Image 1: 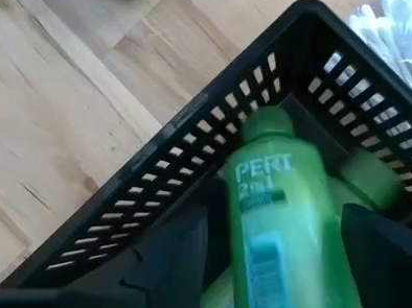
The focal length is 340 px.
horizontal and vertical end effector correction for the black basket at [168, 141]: 4 cm left, then 2 cm up
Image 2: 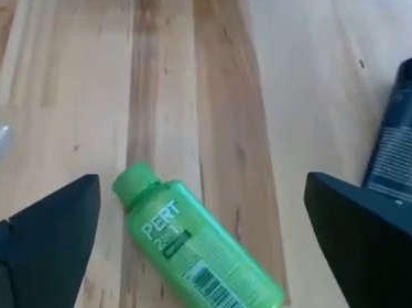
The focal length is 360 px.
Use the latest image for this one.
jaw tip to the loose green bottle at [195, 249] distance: 7 cm
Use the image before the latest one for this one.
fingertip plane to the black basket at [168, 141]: 1 cm
